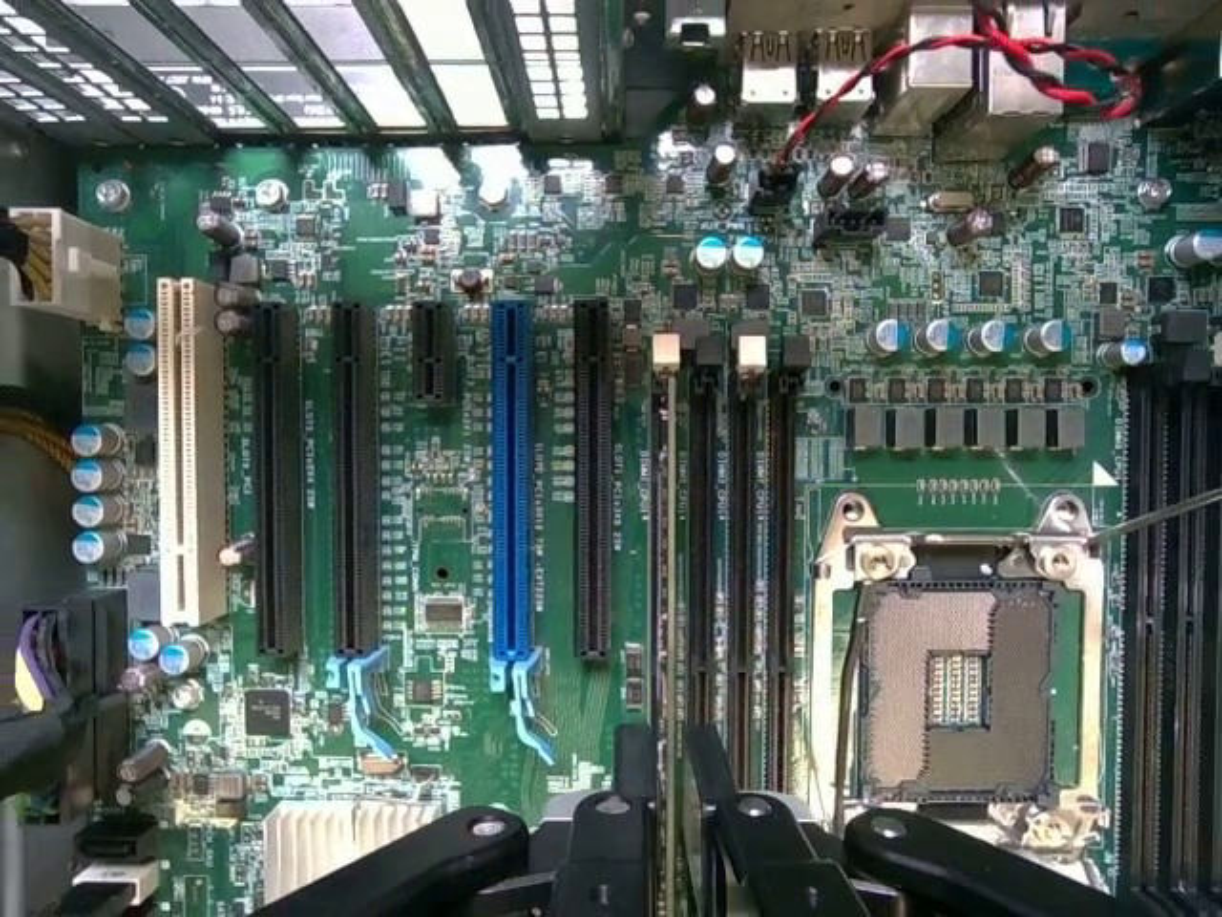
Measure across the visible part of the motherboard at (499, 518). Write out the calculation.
True size ~ 27.0 cm
Opposite edges: (84, 532), (1124, 499)
Apparent size = sqrt((1124 - 84)**2 + (532 - 499)**2) = 1041 px
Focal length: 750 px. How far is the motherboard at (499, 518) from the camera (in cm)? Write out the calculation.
Distance from the camera = focal length * true size / apparent size = 750 * 27.0 / 1041 = 19.5 cm
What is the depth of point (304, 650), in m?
0.20
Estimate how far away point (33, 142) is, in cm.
18.7
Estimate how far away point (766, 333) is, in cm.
19.4
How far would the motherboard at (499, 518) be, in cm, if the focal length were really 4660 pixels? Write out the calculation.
Distance from the camera = focal length * true size / apparent size = 4660 * 27.0 / 1041 = 120.9 cm
